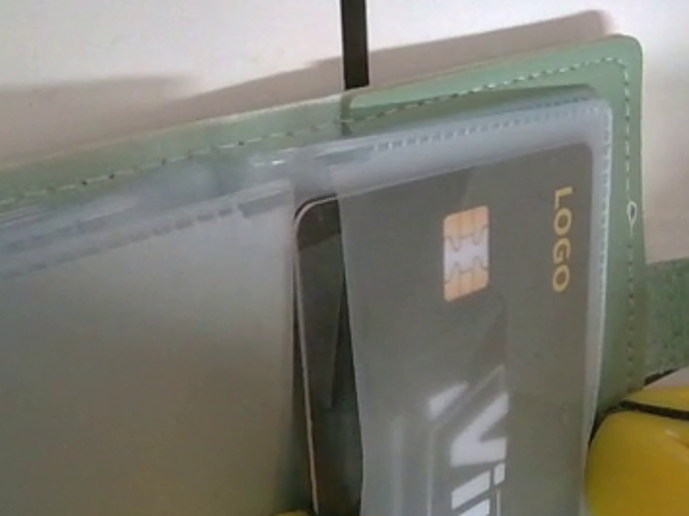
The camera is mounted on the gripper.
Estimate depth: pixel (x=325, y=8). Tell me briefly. I'd estimate 9.0 cm.
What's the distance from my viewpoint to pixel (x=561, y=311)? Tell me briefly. 11.4 cm, roughly.
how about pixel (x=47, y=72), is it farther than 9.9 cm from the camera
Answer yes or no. no
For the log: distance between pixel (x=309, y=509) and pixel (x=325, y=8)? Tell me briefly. Around 6.0 cm.
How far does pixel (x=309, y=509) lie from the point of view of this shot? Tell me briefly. Maybe 9.2 cm.
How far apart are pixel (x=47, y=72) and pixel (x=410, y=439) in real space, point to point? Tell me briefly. I'd say 6.1 cm.
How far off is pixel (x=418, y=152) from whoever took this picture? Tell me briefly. It's 9.2 cm away.
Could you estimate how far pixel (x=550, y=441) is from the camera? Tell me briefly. 11.8 cm, roughly.
